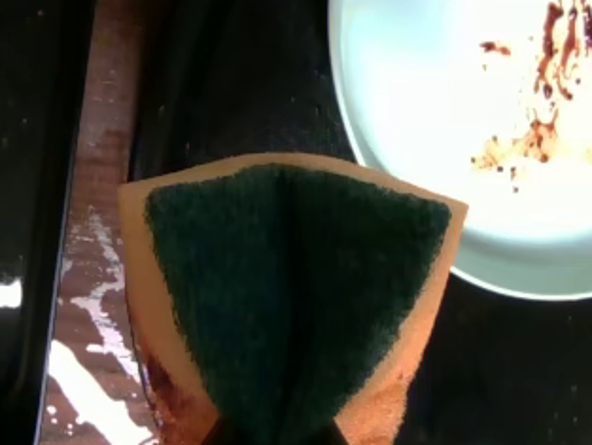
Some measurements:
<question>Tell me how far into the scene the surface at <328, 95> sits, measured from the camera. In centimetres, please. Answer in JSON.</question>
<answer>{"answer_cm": 19}</answer>
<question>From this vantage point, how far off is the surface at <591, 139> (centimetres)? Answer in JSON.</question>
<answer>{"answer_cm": 22}</answer>
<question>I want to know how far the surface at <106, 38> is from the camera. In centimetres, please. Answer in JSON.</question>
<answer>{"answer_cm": 16}</answer>
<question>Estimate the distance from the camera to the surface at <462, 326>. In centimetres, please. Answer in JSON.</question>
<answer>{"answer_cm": 23}</answer>
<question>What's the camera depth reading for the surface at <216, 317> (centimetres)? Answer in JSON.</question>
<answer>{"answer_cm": 8}</answer>
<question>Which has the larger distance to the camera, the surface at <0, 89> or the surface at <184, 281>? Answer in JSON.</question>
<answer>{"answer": "surface at <0, 89>"}</answer>
